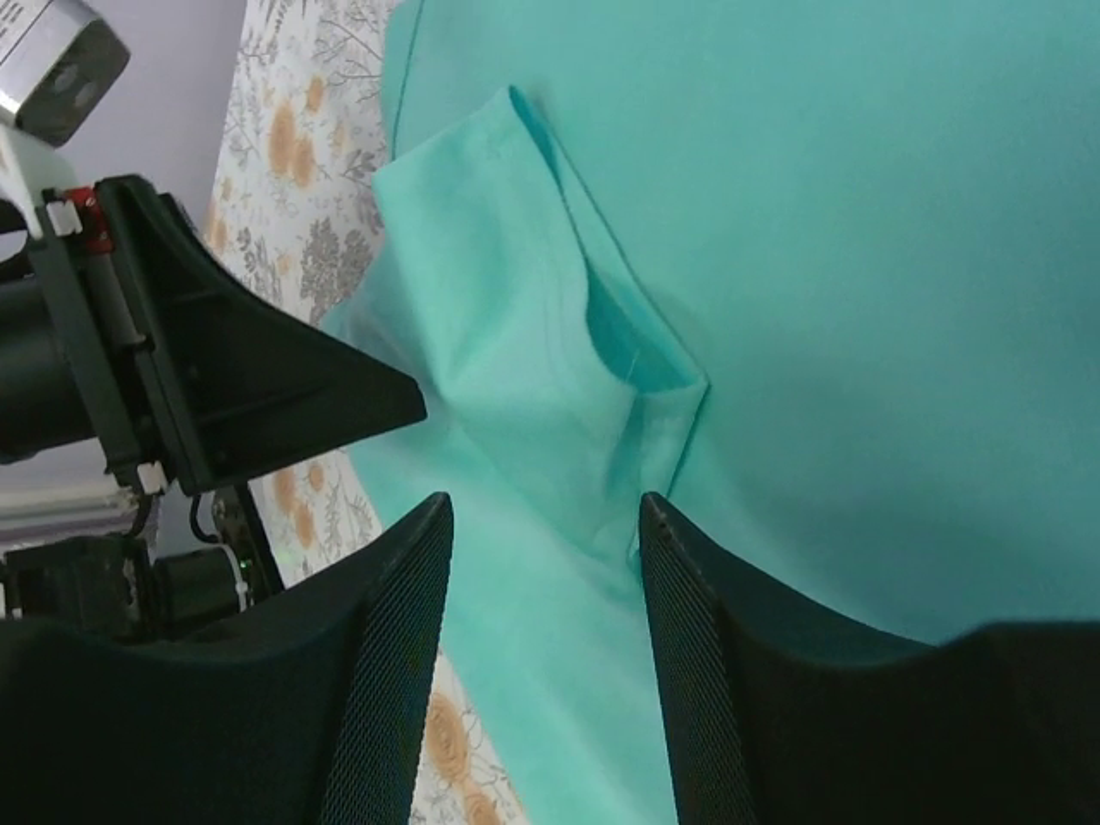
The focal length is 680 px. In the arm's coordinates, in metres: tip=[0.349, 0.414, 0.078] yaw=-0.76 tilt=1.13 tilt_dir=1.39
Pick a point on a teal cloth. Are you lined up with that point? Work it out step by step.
Teal cloth: pixel (846, 189)
Going straight down, the gripper lands at: (714, 486)
Gap right in the picture: about 0.039 m
Gap up in the picture: about 0.073 m
Picture right, in the arm's axes = (cos(yaw), sin(yaw)) = (cos(-0.76), sin(-0.76)) = (0.725, -0.689)
Picture up, in the arm's axes = (-sin(yaw), cos(yaw)) = (0.689, 0.725)
Move = gap right * picture right + gap up * picture up = 0.039 * (0.725, -0.689) + 0.073 * (0.689, 0.725) = (0.079, 0.026) m
Target = tip + move = (0.349, 0.414) + (0.079, 0.026) = (0.428, 0.440) m
Distance to move = sqrt(0.079^2 + 0.026^2) = 0.083 m
Lined up (within 0.02 m)? 0.083 >= 0.02, so no
